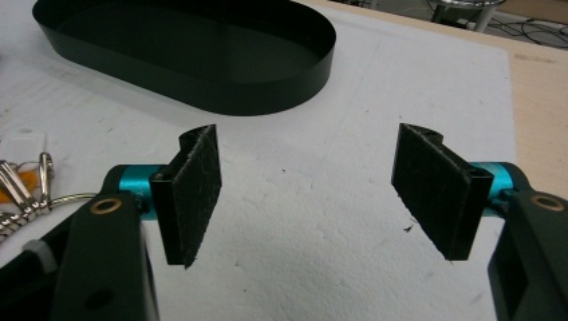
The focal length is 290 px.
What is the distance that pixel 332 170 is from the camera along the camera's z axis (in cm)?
18.8

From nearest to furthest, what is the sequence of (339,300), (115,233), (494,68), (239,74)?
(115,233) < (339,300) < (239,74) < (494,68)

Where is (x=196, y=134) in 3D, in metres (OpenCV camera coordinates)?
(-0.029, -0.008, 0.097)

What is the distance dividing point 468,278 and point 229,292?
11.8cm

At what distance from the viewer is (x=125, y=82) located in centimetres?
24.5

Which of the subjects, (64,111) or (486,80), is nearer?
(64,111)

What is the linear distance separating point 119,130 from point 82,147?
1.02 inches

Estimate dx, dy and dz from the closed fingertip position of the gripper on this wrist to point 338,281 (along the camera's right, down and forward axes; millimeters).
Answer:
(18, 53, 30)

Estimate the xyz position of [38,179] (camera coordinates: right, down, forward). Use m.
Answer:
(-0.147, 0.012, 0.172)

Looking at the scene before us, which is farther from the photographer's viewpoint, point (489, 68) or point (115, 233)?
point (489, 68)

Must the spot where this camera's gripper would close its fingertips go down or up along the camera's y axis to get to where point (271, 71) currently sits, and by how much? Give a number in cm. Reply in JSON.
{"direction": "up", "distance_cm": 8.6}

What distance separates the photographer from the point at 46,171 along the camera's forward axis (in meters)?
0.168

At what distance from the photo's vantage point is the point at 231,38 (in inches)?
11.82

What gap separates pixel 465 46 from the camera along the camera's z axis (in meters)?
0.306

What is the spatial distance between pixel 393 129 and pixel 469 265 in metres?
0.104

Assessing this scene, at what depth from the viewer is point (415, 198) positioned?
0.095m

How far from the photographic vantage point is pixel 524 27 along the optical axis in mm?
1808

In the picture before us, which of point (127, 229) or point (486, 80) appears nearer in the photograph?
point (127, 229)

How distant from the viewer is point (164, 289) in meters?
0.137

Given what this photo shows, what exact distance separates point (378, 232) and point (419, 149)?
0.082 m

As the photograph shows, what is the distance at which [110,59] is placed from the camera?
0.232 meters

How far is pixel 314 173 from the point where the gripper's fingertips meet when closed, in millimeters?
75

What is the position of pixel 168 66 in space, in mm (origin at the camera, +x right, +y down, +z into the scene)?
(-105, -85, 263)

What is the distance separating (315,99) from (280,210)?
108 mm

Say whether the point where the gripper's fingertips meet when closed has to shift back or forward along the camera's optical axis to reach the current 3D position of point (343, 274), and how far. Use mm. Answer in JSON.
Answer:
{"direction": "forward", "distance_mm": 32}

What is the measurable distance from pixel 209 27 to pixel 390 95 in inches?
8.03

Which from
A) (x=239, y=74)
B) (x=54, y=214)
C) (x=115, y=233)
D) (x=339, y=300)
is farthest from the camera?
(x=239, y=74)
